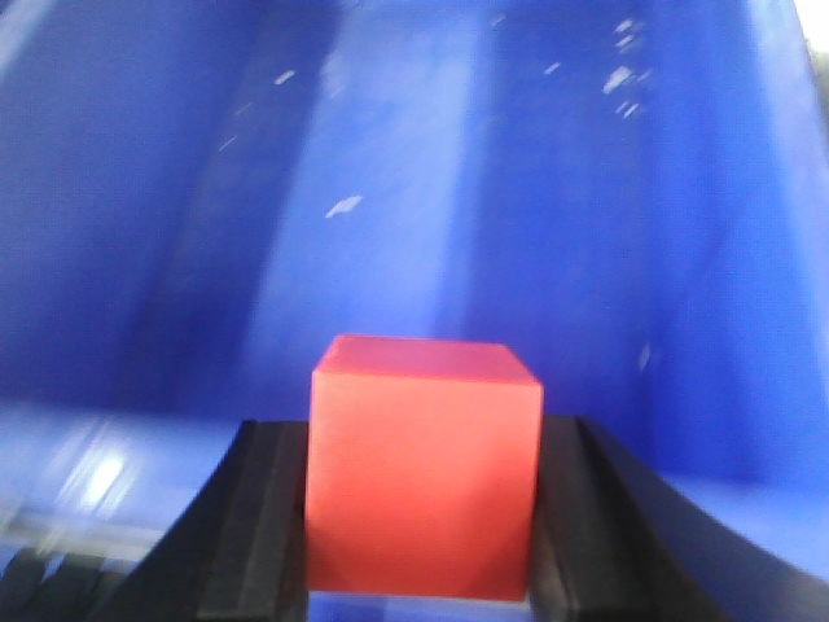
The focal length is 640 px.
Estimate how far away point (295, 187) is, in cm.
46.0
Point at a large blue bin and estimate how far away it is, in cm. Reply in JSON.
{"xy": [583, 184], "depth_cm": 44.6}
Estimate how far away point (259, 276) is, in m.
0.422
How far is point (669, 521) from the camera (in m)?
0.084
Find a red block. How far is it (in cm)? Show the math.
Location: (428, 426)
Edge pixels: (309, 461), (535, 474)
Apparent size = sqrt((535 - 309)**2 + (474 - 461)**2) = 226 px
Physical size ~ 3.4 cm
Distance = focal length * physical size / apparent size = 640 * 3.4 / 226 = 9.6 cm
